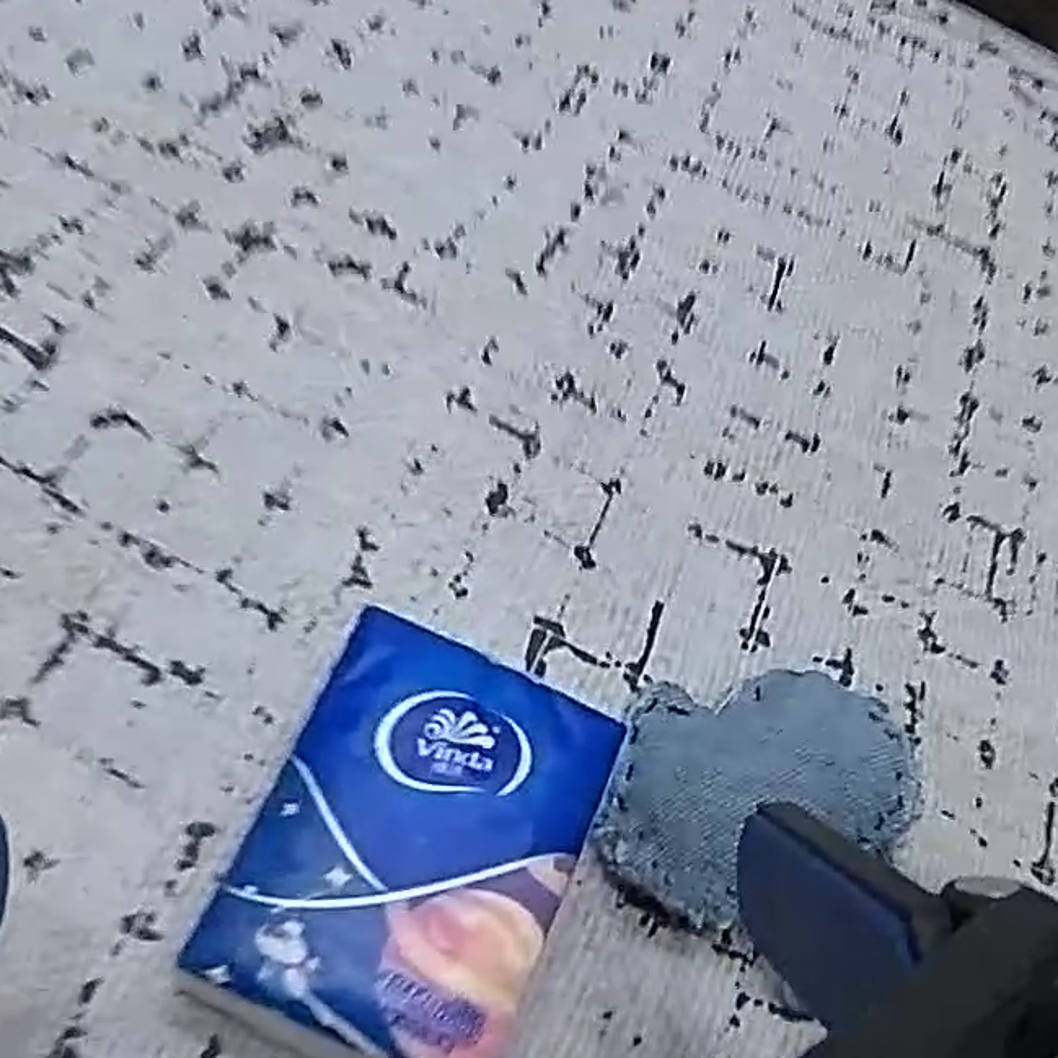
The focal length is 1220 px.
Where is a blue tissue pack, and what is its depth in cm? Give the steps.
Pixel: (414, 855)
Opposite edges: (268, 792), (546, 932)
Size in pixels = sqrt((546 - 268)^2 + (932 - 792)^2) = 311 px
Actual size ≈ 4.9 cm
Distance = focal length * actual size / size in pixels = 1220 * 4.9 / 311 = 19.2 cm
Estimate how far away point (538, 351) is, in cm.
27.4
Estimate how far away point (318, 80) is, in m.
0.315
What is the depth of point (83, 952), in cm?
18.6
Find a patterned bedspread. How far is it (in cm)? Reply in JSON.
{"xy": [227, 175], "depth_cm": 28.8}
